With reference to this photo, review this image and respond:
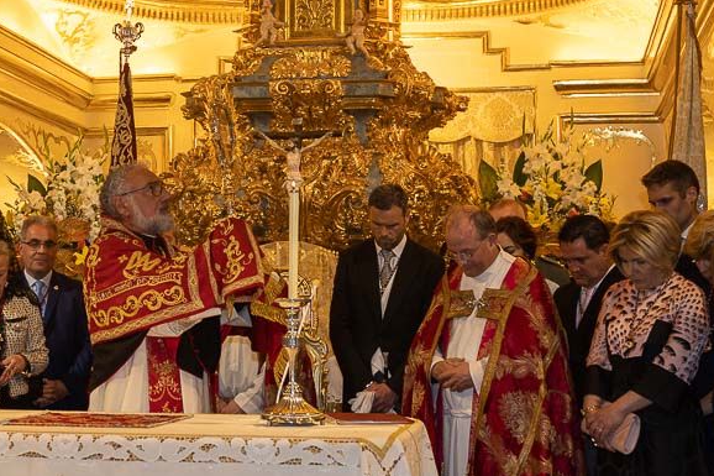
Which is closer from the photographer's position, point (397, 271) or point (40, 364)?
point (40, 364)

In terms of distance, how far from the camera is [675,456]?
526 centimetres

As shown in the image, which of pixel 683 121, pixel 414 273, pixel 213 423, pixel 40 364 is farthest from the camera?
pixel 683 121

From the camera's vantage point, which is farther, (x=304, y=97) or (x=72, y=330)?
(x=304, y=97)

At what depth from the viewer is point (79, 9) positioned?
14279 millimetres

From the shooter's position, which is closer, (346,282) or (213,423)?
(213,423)

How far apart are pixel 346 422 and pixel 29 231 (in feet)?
7.59

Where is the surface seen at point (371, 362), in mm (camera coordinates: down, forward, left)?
(512, 6323, -56)

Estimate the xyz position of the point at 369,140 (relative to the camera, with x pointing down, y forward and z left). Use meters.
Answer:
(-0.65, 10.18, -0.08)

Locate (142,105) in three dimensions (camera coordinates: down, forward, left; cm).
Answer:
(-124, 1418, 200)

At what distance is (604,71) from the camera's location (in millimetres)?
13468

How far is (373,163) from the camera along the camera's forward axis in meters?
10.0

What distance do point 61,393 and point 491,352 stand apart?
1605mm

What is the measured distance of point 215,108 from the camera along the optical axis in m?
10.3

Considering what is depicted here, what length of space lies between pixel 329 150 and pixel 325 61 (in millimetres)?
613

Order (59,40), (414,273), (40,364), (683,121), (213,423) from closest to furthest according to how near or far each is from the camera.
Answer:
(213,423), (40,364), (414,273), (683,121), (59,40)

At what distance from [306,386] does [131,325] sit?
2.03 feet

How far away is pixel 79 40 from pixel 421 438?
1057 cm

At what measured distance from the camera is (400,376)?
20.8ft

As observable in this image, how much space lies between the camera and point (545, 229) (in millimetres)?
8840

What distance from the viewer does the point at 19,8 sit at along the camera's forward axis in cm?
1340

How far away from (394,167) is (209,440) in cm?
615

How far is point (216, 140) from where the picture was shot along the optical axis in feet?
33.9
